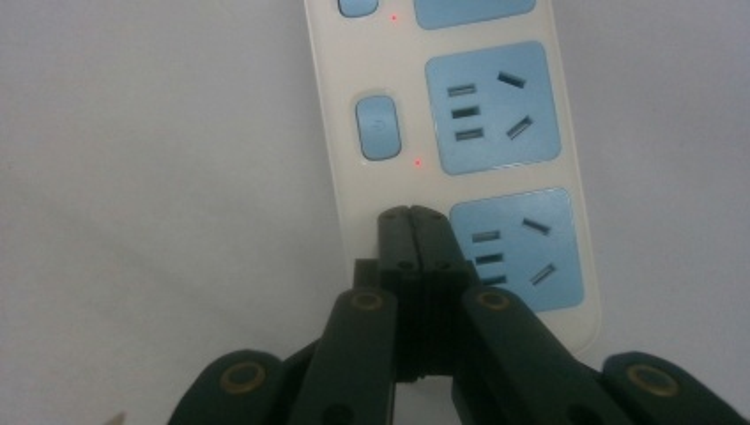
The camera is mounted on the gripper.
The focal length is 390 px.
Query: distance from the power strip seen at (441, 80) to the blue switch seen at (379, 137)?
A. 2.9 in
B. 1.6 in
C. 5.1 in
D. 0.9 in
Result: D
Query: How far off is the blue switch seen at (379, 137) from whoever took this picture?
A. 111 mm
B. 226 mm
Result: A
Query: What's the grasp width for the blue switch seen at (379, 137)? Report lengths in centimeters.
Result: 1.1 cm.
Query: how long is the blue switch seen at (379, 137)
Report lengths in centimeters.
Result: 1.8 cm.
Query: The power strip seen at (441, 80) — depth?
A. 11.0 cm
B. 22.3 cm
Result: A
